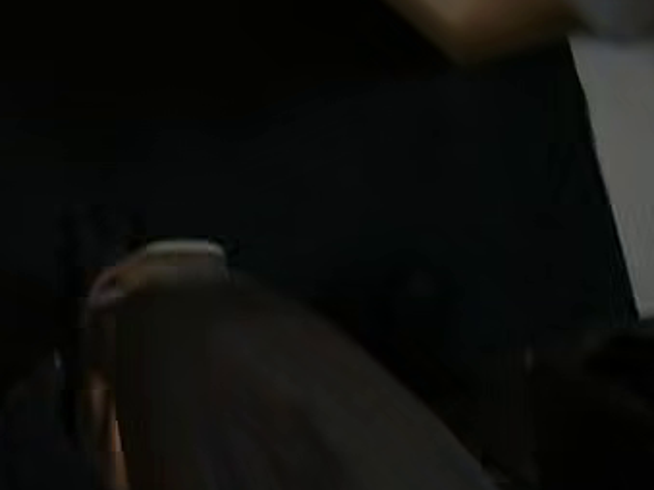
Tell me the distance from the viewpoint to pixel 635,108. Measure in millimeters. roughly 830 millimeters
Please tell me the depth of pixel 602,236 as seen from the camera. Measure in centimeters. roughly 82.9 centimeters
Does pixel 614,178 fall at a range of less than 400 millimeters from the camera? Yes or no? no
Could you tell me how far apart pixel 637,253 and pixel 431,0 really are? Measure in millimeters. roughly 374 millimeters
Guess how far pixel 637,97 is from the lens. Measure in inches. roughly 32.6 inches
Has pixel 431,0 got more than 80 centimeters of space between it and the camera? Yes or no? no
